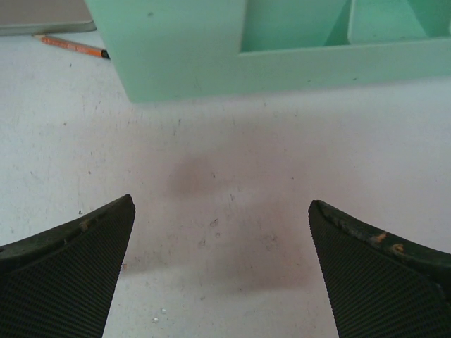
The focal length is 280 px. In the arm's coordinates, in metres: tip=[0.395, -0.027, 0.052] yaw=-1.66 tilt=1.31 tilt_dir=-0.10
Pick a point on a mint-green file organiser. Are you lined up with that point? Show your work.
Mint-green file organiser: pixel (176, 49)
Where the gripper would land if lowered straight down: (219, 224)
Gap right in the image ≈ -0.030 m
Gap up in the image ≈ 0.094 m
Image right, in the arm's axes = (cos(yaw), sin(yaw)) = (cos(-1.66), sin(-1.66)) = (-0.089, -0.996)
Image up, in the arm's axes = (-sin(yaw), cos(yaw)) = (0.996, -0.089)
Move = gap right × image right + gap up × image up = -0.030 × (-0.089, -0.996) + 0.094 × (0.996, -0.089) = (0.096, 0.022) m
Target = tip + move = (0.395, -0.027) + (0.096, 0.022) = (0.491, -0.005) m
Distance to move = √(0.096² + 0.022²) = 0.098 m
Lined up (within 0.02 m)? 0.098 ≥ 0.02, so no
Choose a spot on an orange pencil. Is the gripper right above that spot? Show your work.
Orange pencil: pixel (49, 40)
Where the gripper would land if lowered straight down: (219, 224)
Gap right in the image ≈ -0.147 m
Gap up in the image ≈ 0.152 m
Image right, in the arm's axes = (cos(yaw), sin(yaw)) = (cos(-1.66), sin(-1.66)) = (-0.089, -0.996)
Image up, in the arm's axes = (-sin(yaw), cos(yaw)) = (0.996, -0.089)
Move = gap right × image right + gap up × image up = -0.147 × (-0.089, -0.996) + 0.152 × (0.996, -0.089) = (0.164, 0.133) m
Target = tip + move = (0.395, -0.027) + (0.164, 0.133) = (0.559, 0.106) m
Distance to move = √(0.164² + 0.133²) = 0.211 m
Lined up (within 0.02 m)? 0.211 ≥ 0.02, so no
